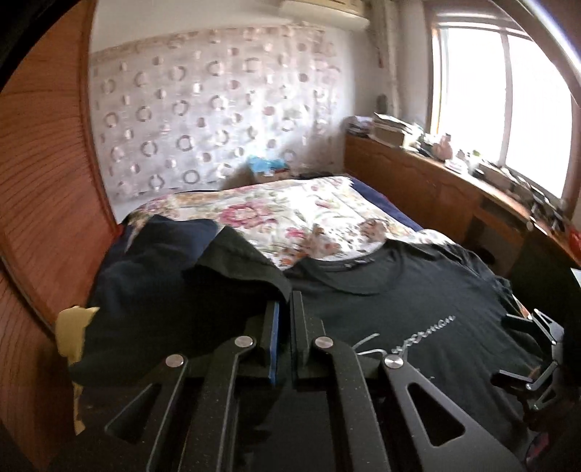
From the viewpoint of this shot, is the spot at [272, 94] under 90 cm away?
No
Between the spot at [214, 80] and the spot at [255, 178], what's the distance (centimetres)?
Roughly 93 cm
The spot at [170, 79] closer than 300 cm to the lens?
Yes
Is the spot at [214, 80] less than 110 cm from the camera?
No
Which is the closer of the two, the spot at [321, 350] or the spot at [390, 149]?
The spot at [321, 350]
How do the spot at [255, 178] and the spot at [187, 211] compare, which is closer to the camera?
The spot at [187, 211]
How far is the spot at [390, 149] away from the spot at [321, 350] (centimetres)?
Roughly 191 cm
